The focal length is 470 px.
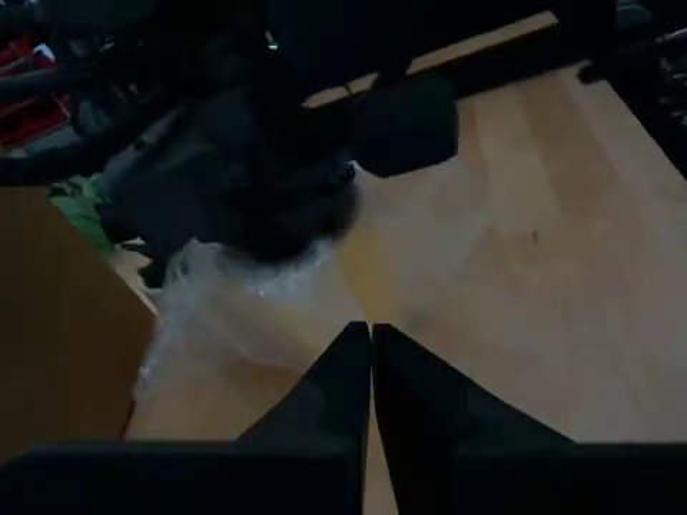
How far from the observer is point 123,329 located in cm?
35.6

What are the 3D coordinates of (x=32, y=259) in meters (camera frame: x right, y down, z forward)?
(-0.203, 0.001, 0.291)

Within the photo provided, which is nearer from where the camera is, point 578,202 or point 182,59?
point 182,59

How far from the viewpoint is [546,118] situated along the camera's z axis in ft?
1.413

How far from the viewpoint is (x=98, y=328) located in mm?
331

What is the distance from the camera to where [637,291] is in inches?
10.37

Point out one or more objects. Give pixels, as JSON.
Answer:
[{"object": "wrap", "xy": [238, 308]}]

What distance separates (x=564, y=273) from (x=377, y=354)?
24.0 centimetres

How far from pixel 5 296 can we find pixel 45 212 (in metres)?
0.073

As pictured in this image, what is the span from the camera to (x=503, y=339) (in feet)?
0.892

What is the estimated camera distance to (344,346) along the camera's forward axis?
0.294ft

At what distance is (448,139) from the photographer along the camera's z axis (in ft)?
0.623

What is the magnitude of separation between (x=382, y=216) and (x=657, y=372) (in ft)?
0.775

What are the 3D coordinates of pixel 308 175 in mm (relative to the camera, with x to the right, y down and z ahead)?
(-17, -38, 215)

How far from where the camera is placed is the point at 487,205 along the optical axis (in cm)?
36.8

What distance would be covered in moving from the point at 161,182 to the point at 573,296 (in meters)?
0.235

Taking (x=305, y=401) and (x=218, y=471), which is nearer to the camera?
(x=218, y=471)

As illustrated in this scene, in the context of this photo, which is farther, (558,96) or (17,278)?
(558,96)
